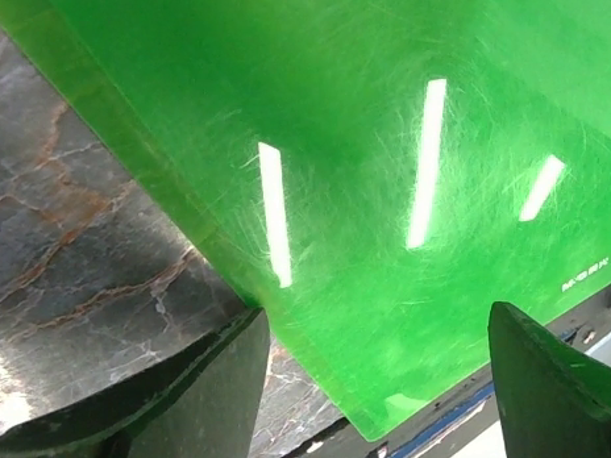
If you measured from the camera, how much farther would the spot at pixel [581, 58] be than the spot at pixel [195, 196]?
2.4 centimetres
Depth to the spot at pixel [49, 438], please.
7.0 centimetres
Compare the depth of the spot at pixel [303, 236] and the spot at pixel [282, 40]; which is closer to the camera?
the spot at pixel [282, 40]
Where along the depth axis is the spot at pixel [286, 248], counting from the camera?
13.6 centimetres
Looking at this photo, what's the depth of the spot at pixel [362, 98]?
11.8 centimetres
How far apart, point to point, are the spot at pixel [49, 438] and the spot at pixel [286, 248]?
7.4 centimetres
